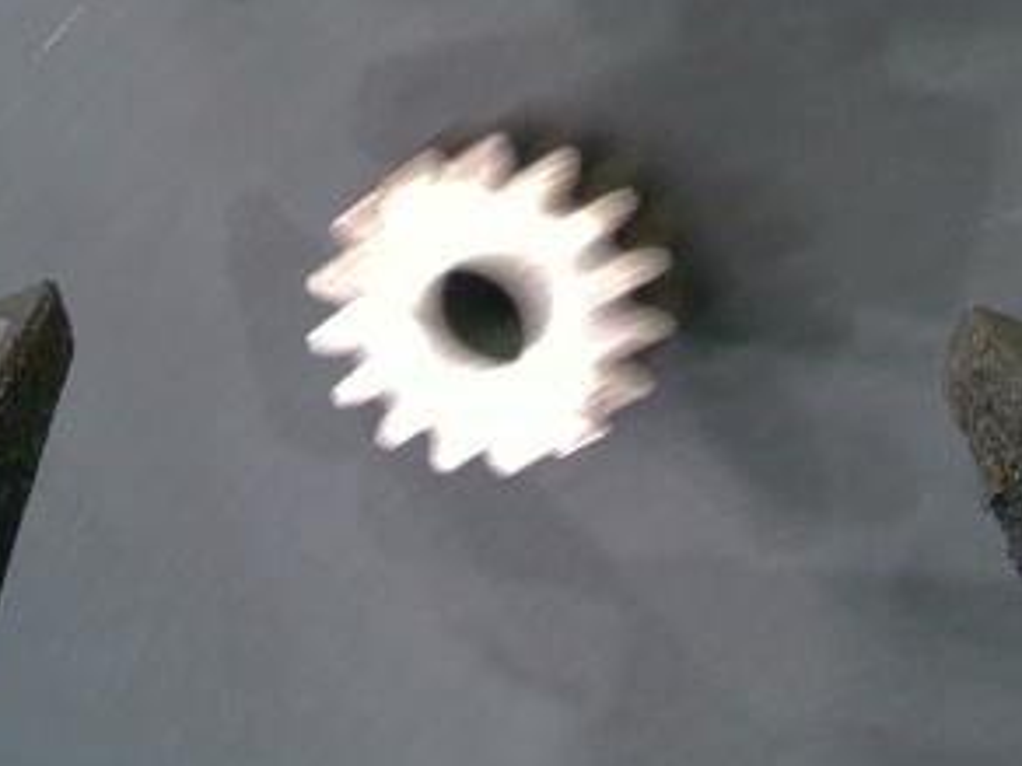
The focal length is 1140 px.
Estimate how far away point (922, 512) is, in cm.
16.3
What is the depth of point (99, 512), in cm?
20.2
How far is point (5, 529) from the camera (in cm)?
10.9
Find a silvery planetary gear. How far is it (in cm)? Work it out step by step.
Location: (477, 225)
Edge pixels: (417, 160), (564, 454)
Span in pixels = √((564 - 417)² + (454 - 160)²) = 329 px
True span ≈ 4.2 cm
Depth = focal length · true span / span in pixels = 1140 · 4.2 / 329 = 14.6 cm
